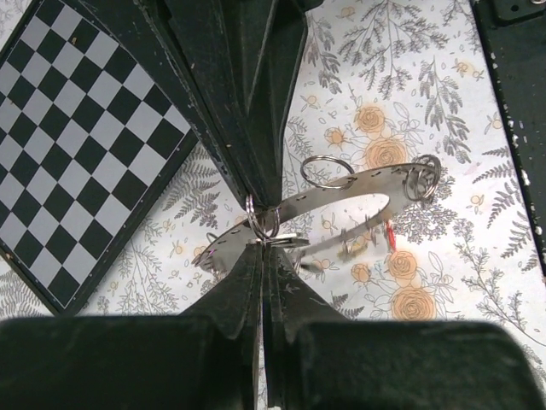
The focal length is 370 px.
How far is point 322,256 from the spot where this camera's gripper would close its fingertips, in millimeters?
231

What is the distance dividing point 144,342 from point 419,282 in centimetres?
35.3

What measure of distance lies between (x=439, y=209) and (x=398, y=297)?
0.303ft

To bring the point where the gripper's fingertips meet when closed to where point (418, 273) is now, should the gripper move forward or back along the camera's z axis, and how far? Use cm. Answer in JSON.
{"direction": "forward", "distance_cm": 19.7}

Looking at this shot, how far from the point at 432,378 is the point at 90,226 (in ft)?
1.496

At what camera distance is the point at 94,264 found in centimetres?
42.0

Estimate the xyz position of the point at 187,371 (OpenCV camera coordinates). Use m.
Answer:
(-0.007, 0.014, 0.032)

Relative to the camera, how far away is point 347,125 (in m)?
0.377

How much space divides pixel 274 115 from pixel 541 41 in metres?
0.331

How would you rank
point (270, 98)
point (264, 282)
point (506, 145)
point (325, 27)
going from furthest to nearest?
1. point (325, 27)
2. point (506, 145)
3. point (270, 98)
4. point (264, 282)

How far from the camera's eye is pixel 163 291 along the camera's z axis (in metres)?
0.416

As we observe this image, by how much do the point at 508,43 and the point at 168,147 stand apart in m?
0.353

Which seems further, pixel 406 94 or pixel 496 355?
pixel 406 94

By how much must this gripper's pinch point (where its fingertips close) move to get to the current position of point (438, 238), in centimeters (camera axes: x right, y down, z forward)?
(15.9, 1.2, 19.5)

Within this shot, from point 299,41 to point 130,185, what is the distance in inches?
12.75

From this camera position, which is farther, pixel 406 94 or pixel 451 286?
pixel 406 94

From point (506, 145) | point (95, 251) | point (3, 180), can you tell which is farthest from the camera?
point (3, 180)

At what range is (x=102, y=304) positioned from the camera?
436 mm

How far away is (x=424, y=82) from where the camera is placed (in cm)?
36.0

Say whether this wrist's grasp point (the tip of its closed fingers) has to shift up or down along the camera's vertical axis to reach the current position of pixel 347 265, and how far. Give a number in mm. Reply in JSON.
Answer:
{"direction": "down", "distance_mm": 40}

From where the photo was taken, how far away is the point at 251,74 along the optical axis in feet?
0.409

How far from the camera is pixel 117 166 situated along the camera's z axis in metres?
0.422

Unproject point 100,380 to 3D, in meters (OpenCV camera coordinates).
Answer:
(-0.014, 0.014, 0.030)

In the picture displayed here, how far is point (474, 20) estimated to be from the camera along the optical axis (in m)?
0.353

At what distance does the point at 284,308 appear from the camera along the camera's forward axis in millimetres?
82

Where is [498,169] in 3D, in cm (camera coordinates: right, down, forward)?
(20.8, -3.3, 33.6)

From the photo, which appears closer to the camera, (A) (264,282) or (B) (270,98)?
(A) (264,282)
